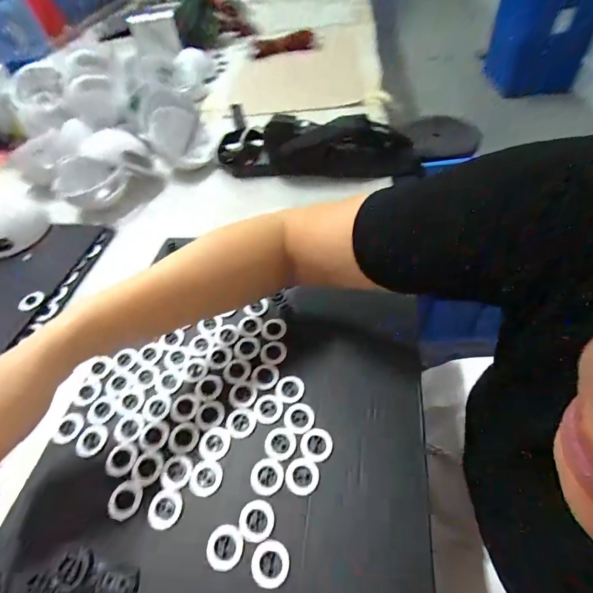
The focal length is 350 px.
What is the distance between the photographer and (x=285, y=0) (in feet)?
4.879

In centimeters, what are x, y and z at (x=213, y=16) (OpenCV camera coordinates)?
(-22.9, -77.7, 98.2)

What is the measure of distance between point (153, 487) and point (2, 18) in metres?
2.088

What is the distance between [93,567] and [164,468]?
8.3 centimetres

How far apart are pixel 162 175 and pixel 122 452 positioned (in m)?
0.469

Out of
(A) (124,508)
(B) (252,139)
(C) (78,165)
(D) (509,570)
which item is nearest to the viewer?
(A) (124,508)

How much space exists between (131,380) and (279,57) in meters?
1.184

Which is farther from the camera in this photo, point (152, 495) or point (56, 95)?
point (56, 95)

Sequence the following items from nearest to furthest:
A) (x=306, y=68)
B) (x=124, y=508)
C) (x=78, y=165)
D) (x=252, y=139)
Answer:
(x=124, y=508), (x=78, y=165), (x=252, y=139), (x=306, y=68)

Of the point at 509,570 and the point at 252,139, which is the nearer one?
the point at 509,570

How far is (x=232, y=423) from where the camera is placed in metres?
0.345

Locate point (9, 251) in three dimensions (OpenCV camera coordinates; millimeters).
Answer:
(-429, -67, 530)

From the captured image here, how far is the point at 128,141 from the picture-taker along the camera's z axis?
0.584 metres

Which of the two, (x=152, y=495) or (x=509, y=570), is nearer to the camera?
(x=152, y=495)

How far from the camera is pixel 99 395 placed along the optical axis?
0.378 meters

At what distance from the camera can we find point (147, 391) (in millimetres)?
375

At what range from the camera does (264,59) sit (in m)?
1.140

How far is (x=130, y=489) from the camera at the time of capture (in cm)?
31.5

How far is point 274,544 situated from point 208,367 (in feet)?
0.584

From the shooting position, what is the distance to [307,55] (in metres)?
1.147

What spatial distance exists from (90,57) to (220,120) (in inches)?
9.80

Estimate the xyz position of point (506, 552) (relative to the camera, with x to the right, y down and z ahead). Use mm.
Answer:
(216, 262, 363)

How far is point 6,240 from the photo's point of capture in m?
0.528
